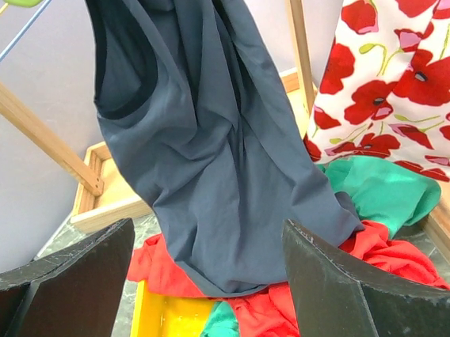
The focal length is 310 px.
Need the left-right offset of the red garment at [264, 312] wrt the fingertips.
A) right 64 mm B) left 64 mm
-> A)
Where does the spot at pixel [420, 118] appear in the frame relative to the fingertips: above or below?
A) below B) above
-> B)
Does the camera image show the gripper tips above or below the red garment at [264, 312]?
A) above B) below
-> A)
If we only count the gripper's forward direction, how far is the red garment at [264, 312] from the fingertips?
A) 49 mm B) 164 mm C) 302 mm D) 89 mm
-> A)
